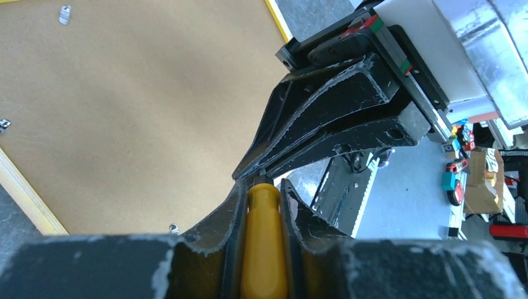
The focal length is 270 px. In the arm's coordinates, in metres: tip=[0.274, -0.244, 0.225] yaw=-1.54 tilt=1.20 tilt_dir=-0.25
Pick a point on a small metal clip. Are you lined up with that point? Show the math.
Small metal clip: at (4, 123)
Going straight down, the gripper lands at: (164, 199)
Offset right in the image ≈ -0.147 m
Offset up in the image ≈ 0.064 m
Image right, in the arm's axes = (cos(yaw), sin(yaw)) = (cos(-1.54), sin(-1.54)) = (0.031, -1.000)
Image up, in the arm's axes = (-sin(yaw), cos(yaw)) = (1.000, 0.031)
Move = offset right × image right + offset up × image up = -0.147 × (0.031, -1.000) + 0.064 × (1.000, 0.031) = (0.059, 0.149) m
Goal = tip + move = (0.274, -0.244) + (0.059, 0.149) = (0.333, -0.095) m
Length of the move = √(0.059² + 0.149²) = 0.160 m
Lined up (within 0.02 m)? 0.160 ≥ 0.02, so no
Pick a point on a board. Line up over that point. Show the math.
Board: at (136, 86)
Going straight down, the gripper lands at: (164, 199)
Offset right in the image ≈ -0.043 m
Offset up in the image ≈ 0.128 m
Image right, in the arm's axes = (cos(yaw), sin(yaw)) = (cos(-1.54), sin(-1.54)) = (0.031, -1.000)
Image up, in the arm's axes = (-sin(yaw), cos(yaw)) = (1.000, 0.031)
Move = offset right × image right + offset up × image up = -0.043 × (0.031, -1.000) + 0.128 × (1.000, 0.031) = (0.127, 0.047) m
Goal = tip + move = (0.274, -0.244) + (0.127, 0.047) = (0.401, -0.197) m
Length of the move = √(0.127² + 0.047²) = 0.135 m
Already lined up (within 0.02 m)? 0.135 ≥ 0.02, so no
